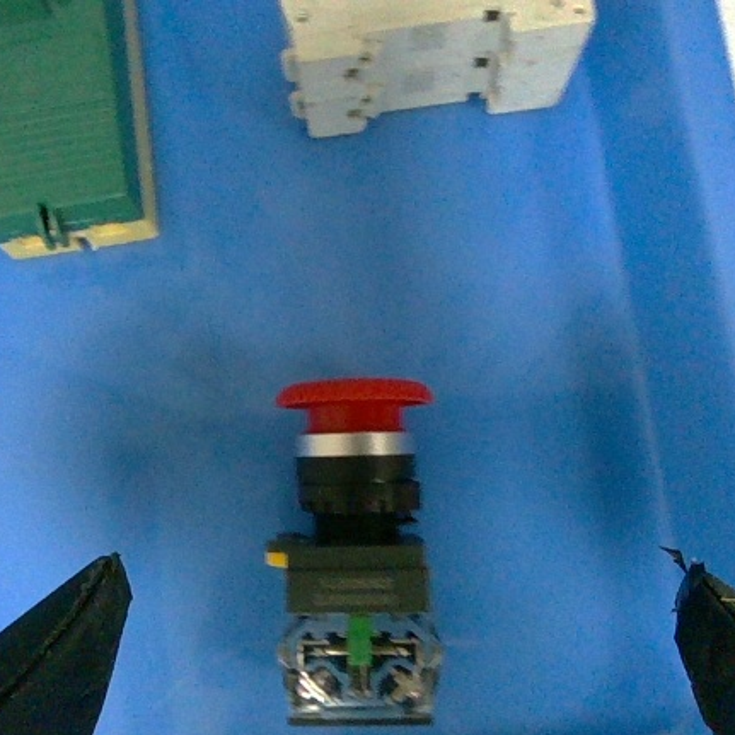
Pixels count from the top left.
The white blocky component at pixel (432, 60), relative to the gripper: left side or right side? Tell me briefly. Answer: Right, as far as I can tell.
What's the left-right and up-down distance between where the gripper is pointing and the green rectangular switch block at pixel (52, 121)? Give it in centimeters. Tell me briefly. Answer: Roughly 7.9 centimeters to the left and 4.9 centimeters up.
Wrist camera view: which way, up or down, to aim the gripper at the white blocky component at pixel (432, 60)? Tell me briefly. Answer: Looks like up.
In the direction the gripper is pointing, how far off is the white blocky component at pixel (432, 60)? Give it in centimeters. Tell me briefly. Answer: Close to 12.1 centimeters.
